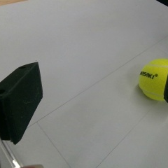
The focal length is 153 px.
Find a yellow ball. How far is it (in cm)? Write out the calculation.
Position in the image: (154, 80)
Edges: (149, 97), (158, 59)
Span in pixels = sqrt((158 - 149)^2 + (97 - 59)^2) = 39 px
Real span: about 6.0 cm
Distance = focal length * real span / span in pixels = 153 * 6.0 / 39 = 23.5 cm
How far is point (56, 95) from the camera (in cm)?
22.9
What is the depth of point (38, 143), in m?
0.184
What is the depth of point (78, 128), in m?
0.204
